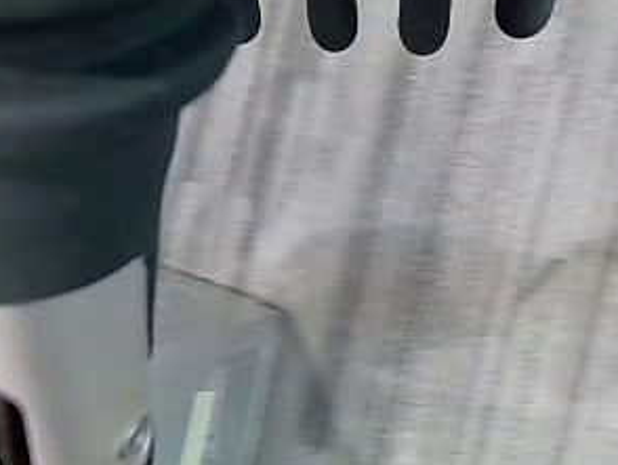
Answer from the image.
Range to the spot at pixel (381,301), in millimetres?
638 millimetres, roughly.
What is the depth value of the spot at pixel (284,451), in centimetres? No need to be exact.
The camera is 67 centimetres from the spot at pixel (284,451).
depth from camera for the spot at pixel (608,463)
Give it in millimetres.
Close to 572 millimetres.
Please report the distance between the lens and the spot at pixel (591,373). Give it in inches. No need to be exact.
The camera is 23 inches from the spot at pixel (591,373).
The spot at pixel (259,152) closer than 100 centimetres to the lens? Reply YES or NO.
YES
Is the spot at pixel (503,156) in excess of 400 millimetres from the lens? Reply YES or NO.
YES
